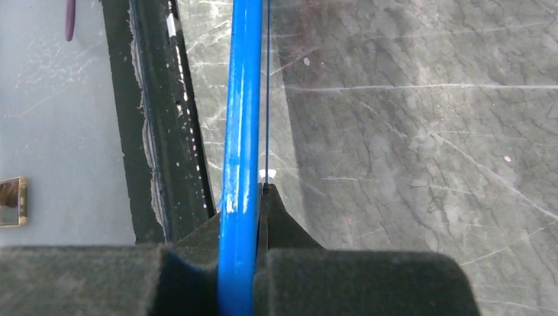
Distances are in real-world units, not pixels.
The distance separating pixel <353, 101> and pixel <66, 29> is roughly 0.47m.
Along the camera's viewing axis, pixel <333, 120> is 0.28m out.
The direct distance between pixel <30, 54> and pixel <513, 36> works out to 0.67m.
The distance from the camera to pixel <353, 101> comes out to 0.28m.
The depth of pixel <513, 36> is 0.22m.
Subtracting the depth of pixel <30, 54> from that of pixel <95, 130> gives -0.10m.
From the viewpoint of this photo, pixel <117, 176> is 0.41m away.
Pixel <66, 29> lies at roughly 0.49m from the camera.
